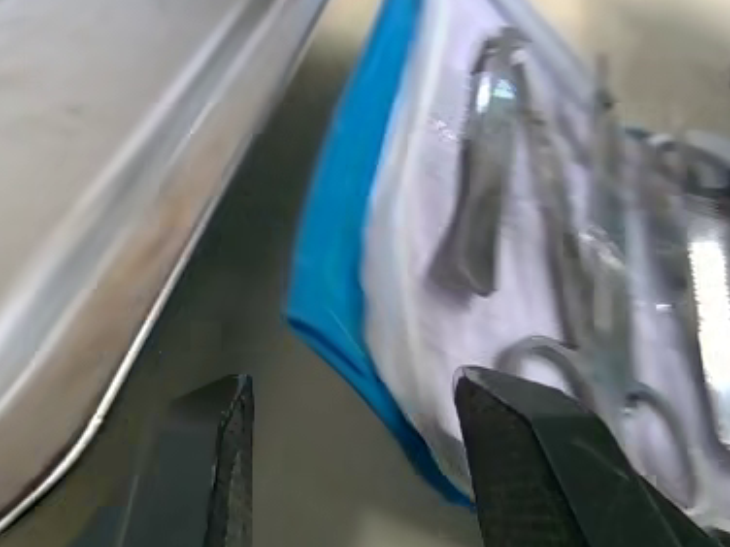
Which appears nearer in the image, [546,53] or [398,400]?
[398,400]

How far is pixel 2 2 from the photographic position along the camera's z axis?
0.209 m

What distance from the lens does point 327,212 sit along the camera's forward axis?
4.09 inches

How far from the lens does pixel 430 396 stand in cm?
9.9

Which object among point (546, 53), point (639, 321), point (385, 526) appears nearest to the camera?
point (385, 526)

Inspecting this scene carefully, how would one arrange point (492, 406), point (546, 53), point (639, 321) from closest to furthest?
1. point (492, 406)
2. point (639, 321)
3. point (546, 53)

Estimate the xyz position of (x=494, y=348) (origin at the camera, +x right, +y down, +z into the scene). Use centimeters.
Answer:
(2.0, 1.2, 11.9)

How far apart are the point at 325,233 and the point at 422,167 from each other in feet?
0.104

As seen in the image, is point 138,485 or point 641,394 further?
point 641,394

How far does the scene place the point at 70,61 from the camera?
19.6 cm

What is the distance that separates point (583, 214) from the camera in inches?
6.82

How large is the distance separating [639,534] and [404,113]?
81 mm

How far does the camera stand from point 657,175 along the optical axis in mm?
218

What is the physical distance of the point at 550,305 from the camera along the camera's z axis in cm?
13.8

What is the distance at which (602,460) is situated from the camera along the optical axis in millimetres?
73

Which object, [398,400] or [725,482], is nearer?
[398,400]

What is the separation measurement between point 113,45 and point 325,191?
0.128m

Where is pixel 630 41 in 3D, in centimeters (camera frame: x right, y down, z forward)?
(10.0, -8.8, 30.6)

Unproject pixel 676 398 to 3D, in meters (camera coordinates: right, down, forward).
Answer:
(0.059, 0.024, 0.150)

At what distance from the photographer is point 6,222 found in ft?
0.484

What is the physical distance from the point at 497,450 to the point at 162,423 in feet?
0.122

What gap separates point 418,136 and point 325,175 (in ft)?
0.079

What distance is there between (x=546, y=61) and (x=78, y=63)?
12.0cm
